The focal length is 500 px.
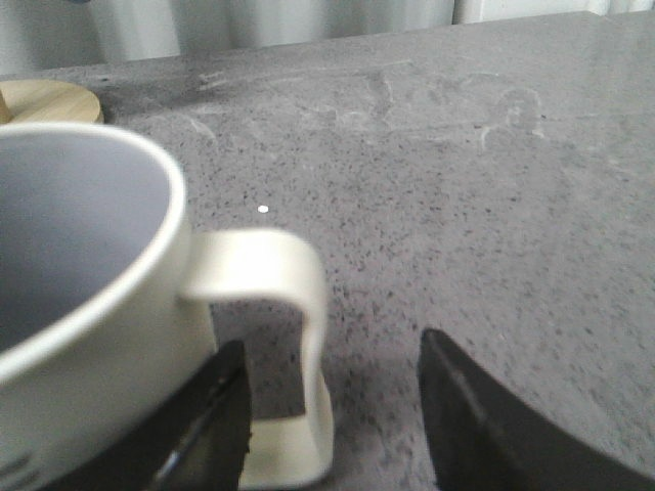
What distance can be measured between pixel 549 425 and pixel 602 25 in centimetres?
53.8

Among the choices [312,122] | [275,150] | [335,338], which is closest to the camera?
[335,338]

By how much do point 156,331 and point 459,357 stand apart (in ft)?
0.185

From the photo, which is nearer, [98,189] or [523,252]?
[98,189]

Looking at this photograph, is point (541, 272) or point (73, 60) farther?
point (73, 60)

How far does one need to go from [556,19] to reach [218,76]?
345mm

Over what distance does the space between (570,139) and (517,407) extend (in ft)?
0.918

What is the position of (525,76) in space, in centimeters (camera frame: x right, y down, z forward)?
(15.8, -12.4, 40.0)

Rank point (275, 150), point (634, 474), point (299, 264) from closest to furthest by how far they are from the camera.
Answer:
point (634, 474), point (299, 264), point (275, 150)

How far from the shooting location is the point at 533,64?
1.375 feet

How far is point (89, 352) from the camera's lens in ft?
0.247

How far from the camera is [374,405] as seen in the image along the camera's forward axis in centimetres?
17.2

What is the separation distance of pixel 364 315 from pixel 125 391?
0.130 m

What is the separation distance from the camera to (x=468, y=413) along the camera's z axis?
0.259 feet

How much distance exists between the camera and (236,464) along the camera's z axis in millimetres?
83

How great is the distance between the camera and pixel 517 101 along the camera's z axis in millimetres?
364

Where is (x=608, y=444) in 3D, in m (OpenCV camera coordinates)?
(0.090, 0.067, 0.161)

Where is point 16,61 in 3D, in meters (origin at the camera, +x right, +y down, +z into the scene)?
(-0.268, -0.150, 0.443)

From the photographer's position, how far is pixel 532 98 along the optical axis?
1.202 feet

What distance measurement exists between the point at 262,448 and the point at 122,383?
1.34 inches

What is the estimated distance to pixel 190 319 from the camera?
0.320ft

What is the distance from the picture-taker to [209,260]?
0.319 ft

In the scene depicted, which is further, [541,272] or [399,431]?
[541,272]
